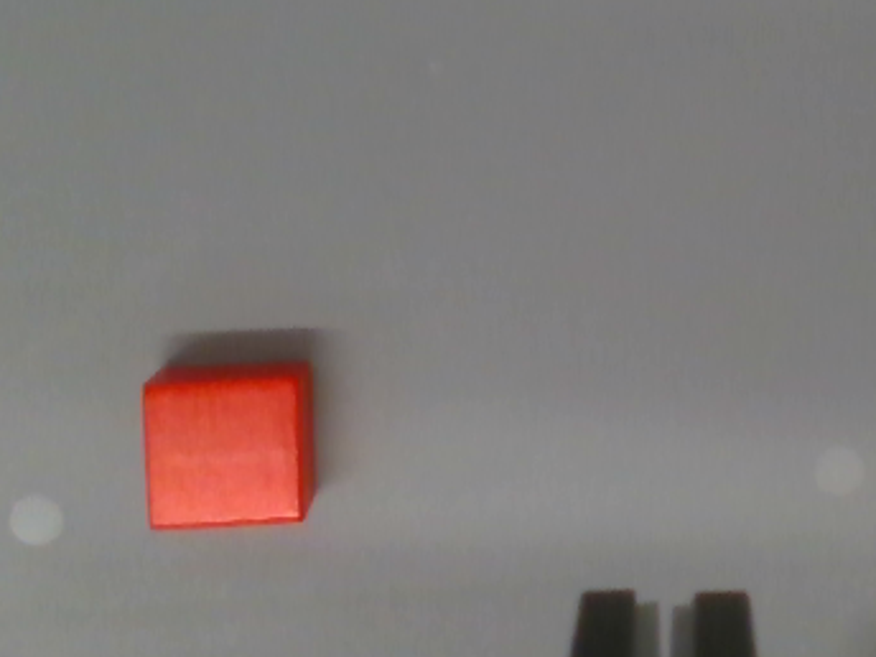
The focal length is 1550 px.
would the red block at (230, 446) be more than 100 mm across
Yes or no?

no

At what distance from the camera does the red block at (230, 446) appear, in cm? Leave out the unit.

45.6

